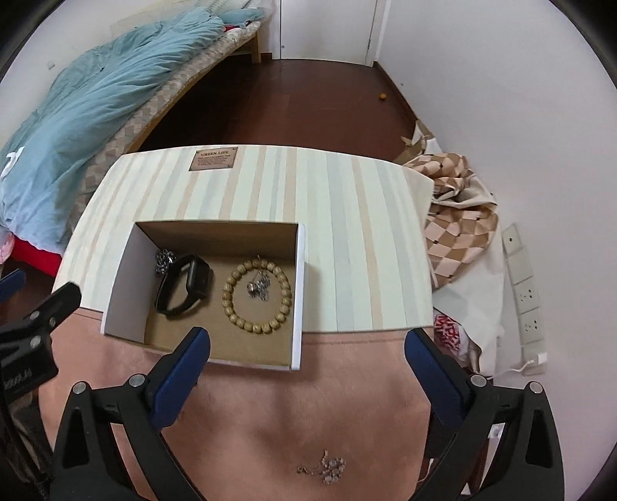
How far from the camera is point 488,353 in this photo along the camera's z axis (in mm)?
445

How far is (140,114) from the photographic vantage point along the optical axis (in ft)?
1.417

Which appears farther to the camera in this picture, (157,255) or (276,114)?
(276,114)

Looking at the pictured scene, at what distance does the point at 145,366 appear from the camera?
20.3cm

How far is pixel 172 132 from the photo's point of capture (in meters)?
1.047

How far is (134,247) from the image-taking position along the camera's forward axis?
0.197m

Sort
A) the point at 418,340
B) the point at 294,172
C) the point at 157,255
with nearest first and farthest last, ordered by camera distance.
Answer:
the point at 418,340 → the point at 157,255 → the point at 294,172

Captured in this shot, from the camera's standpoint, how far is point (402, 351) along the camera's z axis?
0.749 feet

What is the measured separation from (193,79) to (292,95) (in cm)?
77.8

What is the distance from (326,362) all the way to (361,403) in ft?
0.190

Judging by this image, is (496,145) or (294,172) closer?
(294,172)

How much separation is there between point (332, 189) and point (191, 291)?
0.717 feet

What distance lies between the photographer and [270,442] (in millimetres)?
183

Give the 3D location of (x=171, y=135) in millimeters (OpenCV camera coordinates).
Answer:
(-755, -711, 1036)

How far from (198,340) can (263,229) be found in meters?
0.134

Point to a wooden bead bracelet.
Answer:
(257, 297)

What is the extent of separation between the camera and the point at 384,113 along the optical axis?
1.199 metres

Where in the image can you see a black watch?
(185, 285)

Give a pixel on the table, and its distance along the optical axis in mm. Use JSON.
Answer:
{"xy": [328, 405], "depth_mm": 203}

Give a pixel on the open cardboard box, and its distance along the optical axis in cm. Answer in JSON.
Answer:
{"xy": [127, 285], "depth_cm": 18.9}

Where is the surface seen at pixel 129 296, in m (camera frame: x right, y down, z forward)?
(-0.180, 0.034, 0.191)
